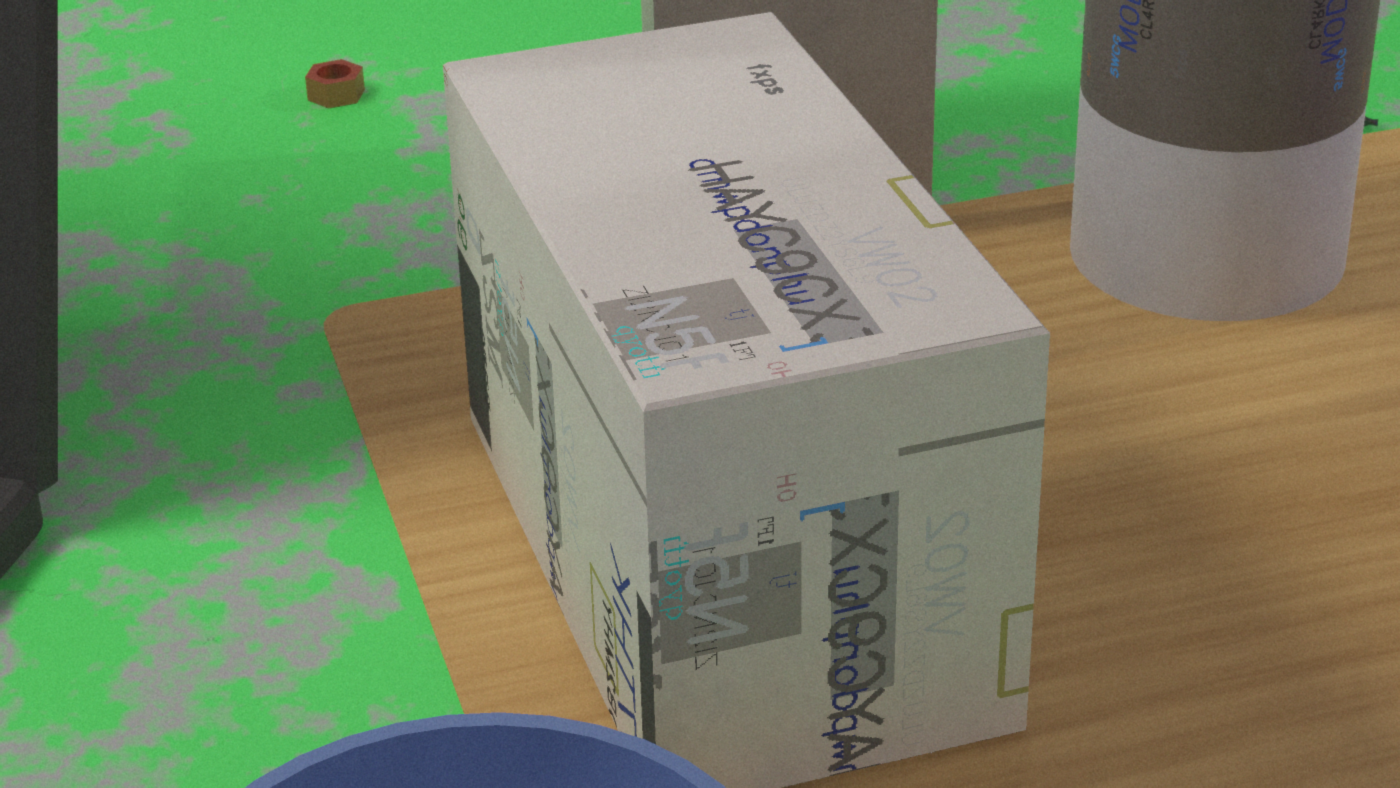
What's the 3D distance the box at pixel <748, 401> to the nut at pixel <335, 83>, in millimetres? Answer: 287 mm.
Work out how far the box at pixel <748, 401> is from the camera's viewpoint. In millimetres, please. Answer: 386 mm.
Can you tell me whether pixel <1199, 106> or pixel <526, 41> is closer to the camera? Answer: Pixel <1199, 106>.
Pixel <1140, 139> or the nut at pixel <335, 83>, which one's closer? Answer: Pixel <1140, 139>.
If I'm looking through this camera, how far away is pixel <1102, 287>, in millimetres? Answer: 564 mm.
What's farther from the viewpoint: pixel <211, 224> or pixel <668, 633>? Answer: Pixel <211, 224>.
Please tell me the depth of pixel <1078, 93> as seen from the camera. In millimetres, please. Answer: 647 mm.
